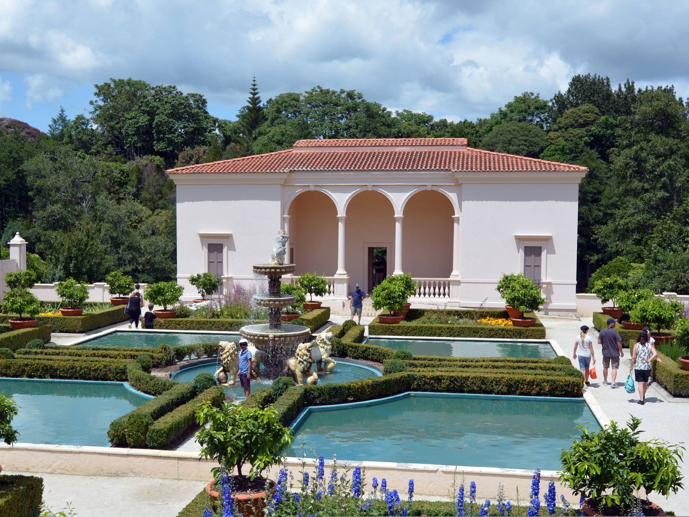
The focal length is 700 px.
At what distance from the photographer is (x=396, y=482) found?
949cm

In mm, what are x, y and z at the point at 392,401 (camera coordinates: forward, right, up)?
(14690, 996, -3008)

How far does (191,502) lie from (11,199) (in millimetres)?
52251

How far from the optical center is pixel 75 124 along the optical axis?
66730 millimetres

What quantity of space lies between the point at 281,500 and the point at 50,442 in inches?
234

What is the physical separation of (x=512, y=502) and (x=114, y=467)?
5633 mm

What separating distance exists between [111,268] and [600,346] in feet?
92.3

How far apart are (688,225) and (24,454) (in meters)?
37.8

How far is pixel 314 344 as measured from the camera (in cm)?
1574

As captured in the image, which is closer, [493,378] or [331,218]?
[493,378]

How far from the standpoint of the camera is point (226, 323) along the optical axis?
75.5 ft

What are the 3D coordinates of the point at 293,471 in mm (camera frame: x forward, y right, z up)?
(9759, -715, -2987)

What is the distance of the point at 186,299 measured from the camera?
30.6 meters

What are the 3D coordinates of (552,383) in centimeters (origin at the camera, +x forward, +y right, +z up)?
(1489, 439, -264)

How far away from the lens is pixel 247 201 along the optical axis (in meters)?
30.8

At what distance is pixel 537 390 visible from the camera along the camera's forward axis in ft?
49.2

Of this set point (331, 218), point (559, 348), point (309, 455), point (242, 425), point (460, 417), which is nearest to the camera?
point (242, 425)

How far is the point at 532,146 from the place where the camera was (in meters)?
57.2

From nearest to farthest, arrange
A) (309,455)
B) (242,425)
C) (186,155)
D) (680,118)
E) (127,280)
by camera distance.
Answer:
(242,425) < (309,455) < (127,280) < (680,118) < (186,155)

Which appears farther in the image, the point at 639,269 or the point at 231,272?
the point at 639,269

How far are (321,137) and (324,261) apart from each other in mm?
29887

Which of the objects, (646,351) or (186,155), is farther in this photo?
(186,155)

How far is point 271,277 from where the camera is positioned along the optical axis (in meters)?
17.3
